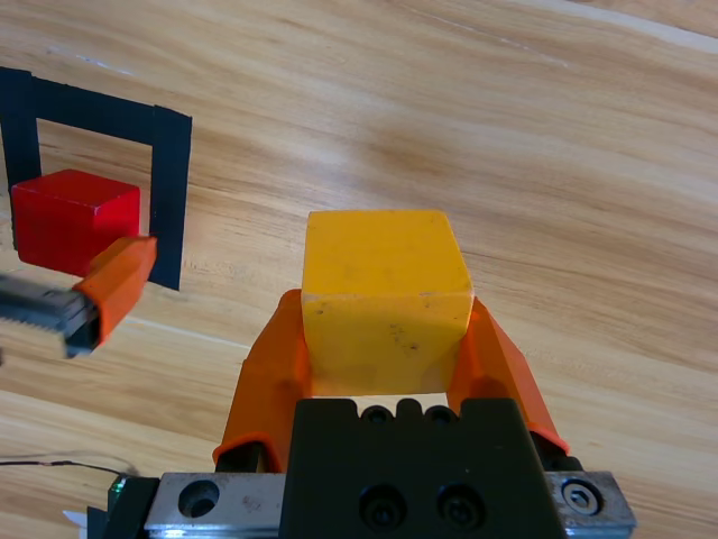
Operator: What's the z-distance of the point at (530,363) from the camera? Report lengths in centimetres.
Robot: 26.6
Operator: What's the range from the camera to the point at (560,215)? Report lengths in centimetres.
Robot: 22.6
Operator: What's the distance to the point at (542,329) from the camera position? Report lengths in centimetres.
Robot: 25.6
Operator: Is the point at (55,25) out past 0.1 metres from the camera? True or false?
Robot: True
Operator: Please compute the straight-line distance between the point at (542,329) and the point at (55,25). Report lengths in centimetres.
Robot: 29.6
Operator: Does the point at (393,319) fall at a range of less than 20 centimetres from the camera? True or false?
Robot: True
